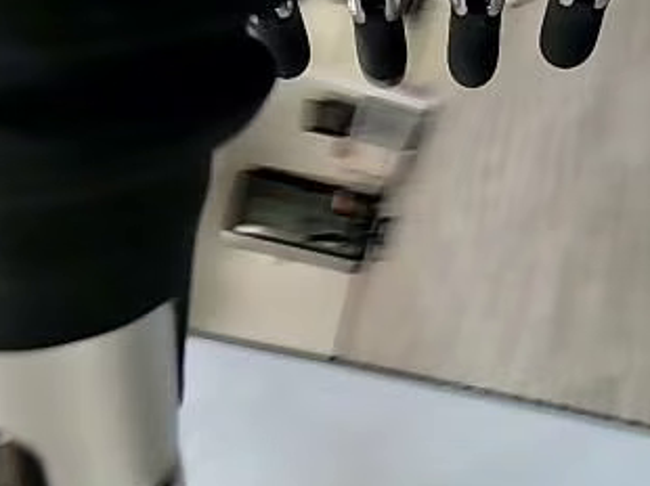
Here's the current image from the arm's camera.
Taking depth into account, pixel x=240, y=126 and pixel x=168, y=470 are 58 mm apart.
Of pixel x=168, y=470 and pixel x=567, y=30, the camera is closer to pixel x=168, y=470.
Pixel x=131, y=417 lies at a distance from pixel x=567, y=30 of about 145 mm.
Pixel x=124, y=147 and pixel x=149, y=373 sit about 33 mm from each other.
Seen from the camera, of pixel x=131, y=417 and pixel x=124, y=147 the further one is pixel x=131, y=417.
By my estimate, pixel x=149, y=373 is 80 mm from the camera.
Pixel x=63, y=445 is at a depth of 82 mm.
